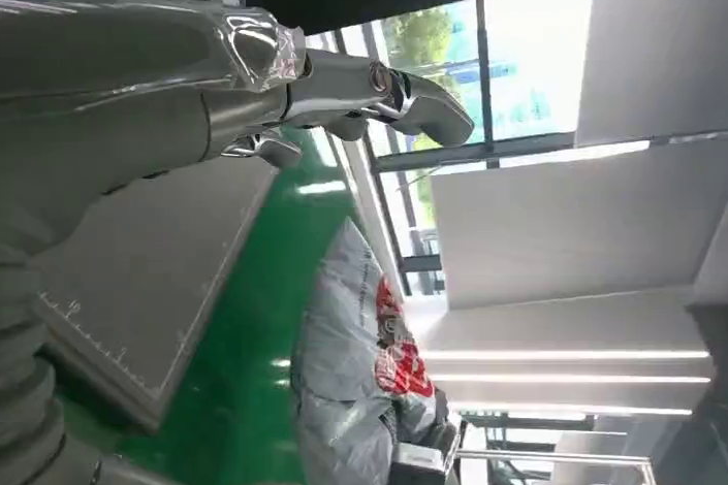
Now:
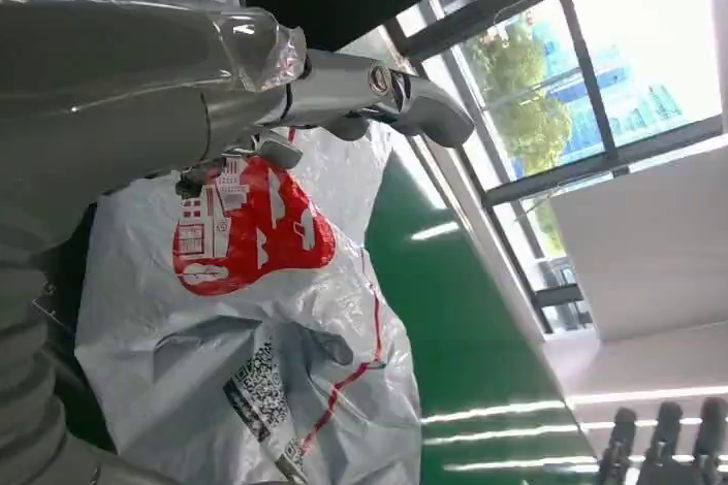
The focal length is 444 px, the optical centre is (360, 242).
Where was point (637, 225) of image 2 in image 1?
[498, 211]
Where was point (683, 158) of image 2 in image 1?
[543, 161]
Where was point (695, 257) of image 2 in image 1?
[535, 245]
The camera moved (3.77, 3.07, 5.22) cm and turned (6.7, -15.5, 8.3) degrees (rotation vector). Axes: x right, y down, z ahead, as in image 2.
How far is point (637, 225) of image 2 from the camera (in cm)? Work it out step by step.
In image 1: (498, 211)
Lens distortion: small
With the camera's turn undone = (498, 211) rotated by (-6.7, 15.5, -8.3) degrees = (641, 231)
Shift in y = 231 - 225 = 6 px, too small to triangulate
Estimated depth: about 242.9 cm
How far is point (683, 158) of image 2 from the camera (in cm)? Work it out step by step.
In image 1: (543, 161)
Lens distortion: small
With the camera's turn undone = (543, 161) rotated by (-6.7, 15.5, -8.3) degrees = (687, 166)
Shift in y = 166 - 158 = 8 px, too small to triangulate
Estimated depth: about 214.8 cm
